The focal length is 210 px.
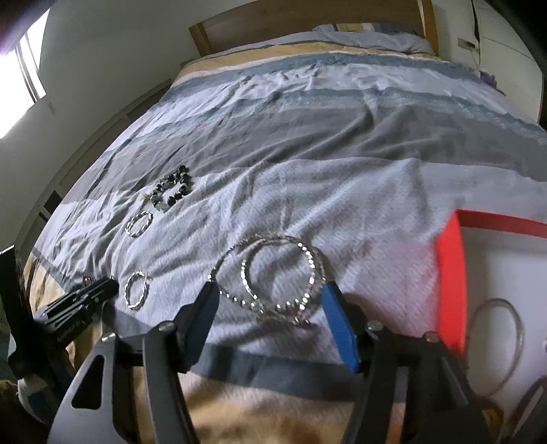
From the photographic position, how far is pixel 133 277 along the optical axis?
17.7 cm

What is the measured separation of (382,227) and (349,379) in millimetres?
106

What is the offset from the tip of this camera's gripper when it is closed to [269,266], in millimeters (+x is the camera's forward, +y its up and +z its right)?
(15, 11, -2)

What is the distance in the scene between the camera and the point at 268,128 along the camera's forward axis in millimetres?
271

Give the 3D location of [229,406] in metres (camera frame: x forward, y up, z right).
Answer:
(0.087, -0.101, -0.024)

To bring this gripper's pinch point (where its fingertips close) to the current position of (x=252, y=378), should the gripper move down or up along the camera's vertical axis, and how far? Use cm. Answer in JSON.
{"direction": "down", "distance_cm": 5.0}

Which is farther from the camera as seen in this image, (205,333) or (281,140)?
(281,140)

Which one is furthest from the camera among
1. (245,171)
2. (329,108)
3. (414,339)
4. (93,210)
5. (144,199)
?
(93,210)

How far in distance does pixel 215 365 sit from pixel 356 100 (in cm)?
39.1

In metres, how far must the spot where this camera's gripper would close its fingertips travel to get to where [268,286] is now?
0.007

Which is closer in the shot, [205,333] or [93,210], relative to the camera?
[205,333]

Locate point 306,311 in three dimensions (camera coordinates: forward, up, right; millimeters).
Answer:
(120, -50, 22)

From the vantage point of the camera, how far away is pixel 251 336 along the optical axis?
0.117 meters

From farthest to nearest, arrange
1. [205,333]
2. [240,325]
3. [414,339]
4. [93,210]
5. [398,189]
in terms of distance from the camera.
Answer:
[93,210], [398,189], [240,325], [205,333], [414,339]

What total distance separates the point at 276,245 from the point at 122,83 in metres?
1.824

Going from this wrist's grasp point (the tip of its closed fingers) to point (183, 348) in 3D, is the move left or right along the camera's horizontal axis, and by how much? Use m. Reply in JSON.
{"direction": "left", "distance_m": 0.034}

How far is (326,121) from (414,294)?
23.8 cm

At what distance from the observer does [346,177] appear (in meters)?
0.178

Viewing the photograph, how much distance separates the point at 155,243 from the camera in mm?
192

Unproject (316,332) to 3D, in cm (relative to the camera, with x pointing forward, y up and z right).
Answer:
(11.1, -6.0, 2.7)

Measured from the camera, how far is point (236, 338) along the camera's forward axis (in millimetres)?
117

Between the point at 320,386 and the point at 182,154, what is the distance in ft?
1.114

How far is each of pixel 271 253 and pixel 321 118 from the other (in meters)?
0.217

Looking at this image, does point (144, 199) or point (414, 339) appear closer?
point (414, 339)

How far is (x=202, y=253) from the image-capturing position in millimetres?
167

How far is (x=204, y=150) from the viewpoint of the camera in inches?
11.05

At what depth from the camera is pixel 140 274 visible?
176mm
